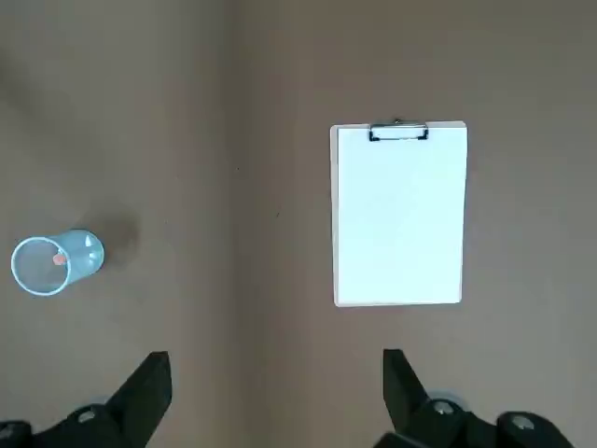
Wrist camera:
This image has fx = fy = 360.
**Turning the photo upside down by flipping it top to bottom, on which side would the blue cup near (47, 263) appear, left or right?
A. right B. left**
B.

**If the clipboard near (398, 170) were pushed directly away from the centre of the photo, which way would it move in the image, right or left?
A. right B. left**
A.

